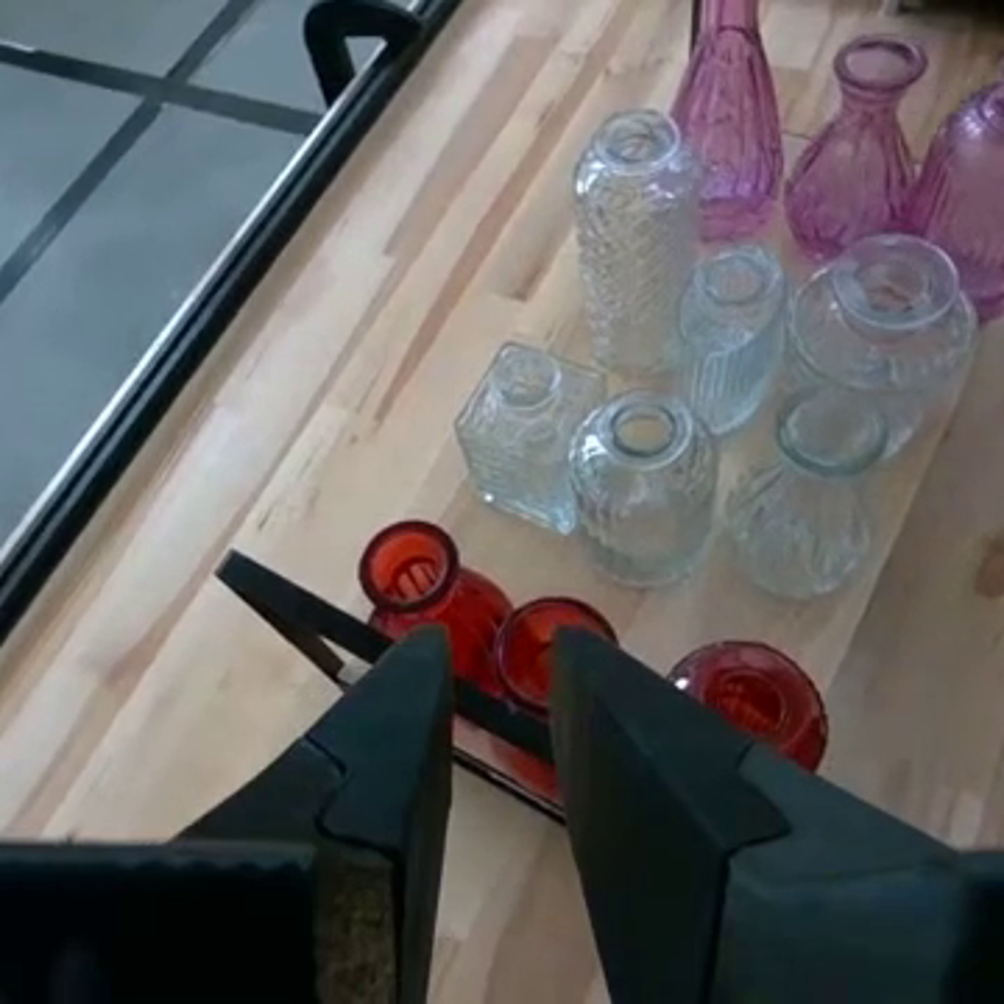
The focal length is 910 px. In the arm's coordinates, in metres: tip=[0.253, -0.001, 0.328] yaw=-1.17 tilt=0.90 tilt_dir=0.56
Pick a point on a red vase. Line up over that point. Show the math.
Red vase: at (743, 679)
Going straight down, the gripper lands at: (611, 937)
Error right in the image ~ 0.050 m
Error up in the image ~ 0.054 m
Image right, in the arm's axes = (cos(yaw), sin(yaw)) = (cos(-1.17), sin(-1.17)) = (0.390, -0.921)
Image up, in the arm's axes = (-sin(yaw), cos(yaw)) = (0.921, 0.390)
Move = error right * image right + error up * image up = 0.050 * (0.390, -0.921) + 0.054 * (0.921, 0.390) = (0.069, -0.025) m
New position = tip + move = (0.253, -0.001) + (0.069, -0.025) = (0.322, -0.026) m
Distance to move = sqrt(0.069**2 + (-0.025)**2) = 0.073 m
Lined up before the move (within 0.02 m)? 0.073 >= 0.02, so no
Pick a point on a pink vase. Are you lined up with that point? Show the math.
Pink vase: at (854, 168)
Going straight down, the gripper lands at: (611, 937)
Error right in the image ~ 0.152 m
Error up in the image ~ 0.317 m
Image right, in the arm's axes = (cos(yaw), sin(yaw)) = (cos(-1.17), sin(-1.17)) = (0.390, -0.921)
Image up, in the arm's axes = (-sin(yaw), cos(yaw)) = (0.921, 0.390)
Move = error right * image right + error up * image up = 0.152 * (0.390, -0.921) + 0.317 * (0.921, 0.390) = (0.351, -0.016) m
New position = tip + move = (0.253, -0.001) + (0.351, -0.016) = (0.604, -0.017) m
Distance to move = sqrt(0.351**2 + (-0.016)**2) = 0.351 m
Lined up (within 0.02 m)? 0.351 >= 0.02, so no
